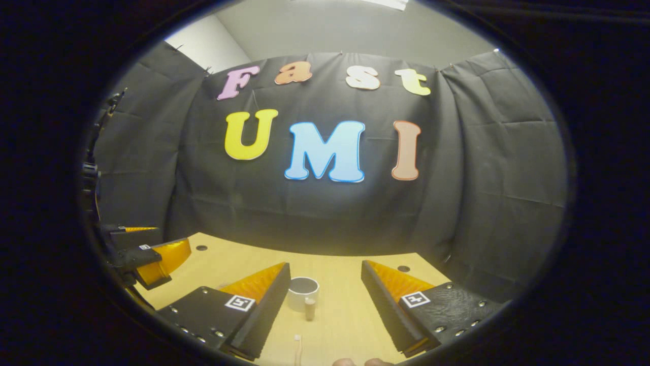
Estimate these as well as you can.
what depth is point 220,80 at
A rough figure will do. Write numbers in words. Eighty centimetres
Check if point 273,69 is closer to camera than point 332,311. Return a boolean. False
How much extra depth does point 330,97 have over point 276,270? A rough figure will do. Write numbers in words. Sixty-seven centimetres
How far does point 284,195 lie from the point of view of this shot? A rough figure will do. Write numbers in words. Seventy-seven centimetres
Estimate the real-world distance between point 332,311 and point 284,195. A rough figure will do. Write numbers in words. Sixty centimetres
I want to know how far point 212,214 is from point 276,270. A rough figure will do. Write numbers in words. Ninety-two centimetres
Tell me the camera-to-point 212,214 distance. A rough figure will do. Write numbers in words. Seventy-eight centimetres
